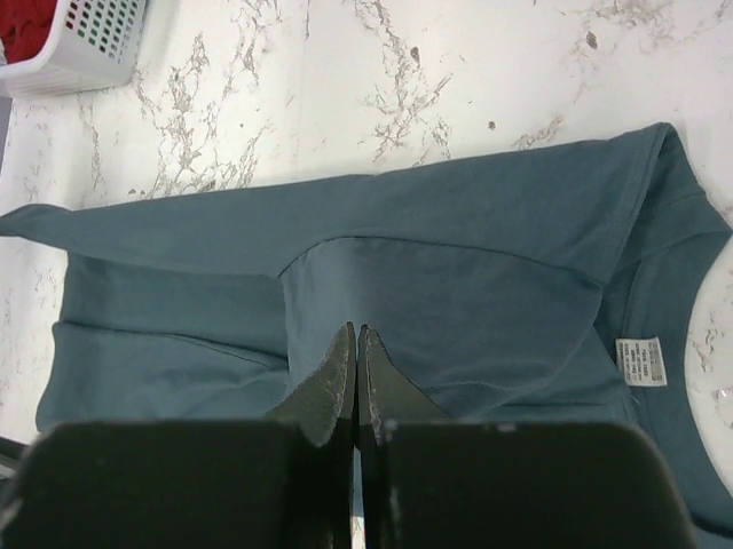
the spot at [514, 337] depth from viewpoint = 277 mm
point-to-point distance the spot at [493, 237]–the spot at [60, 283] = 546 mm
distance camera to the spot at [60, 283] = 565 mm
the spot at [176, 92] vs the spot at [450, 336] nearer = The spot at [450, 336]
depth to the spot at [180, 118] = 492 mm
estimated 3D distance, the spot at [180, 118] to the spot at [176, 92] = 36 mm
